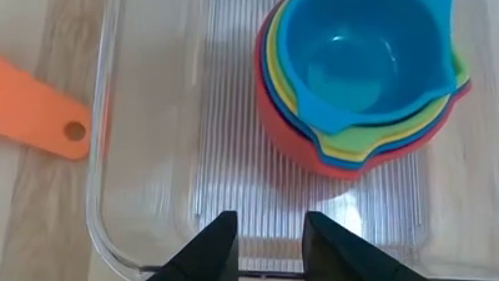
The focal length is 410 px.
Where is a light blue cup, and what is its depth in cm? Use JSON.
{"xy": [366, 53], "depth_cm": 17.6}
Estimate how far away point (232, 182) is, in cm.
22.2
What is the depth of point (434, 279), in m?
0.21
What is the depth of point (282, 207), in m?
0.22
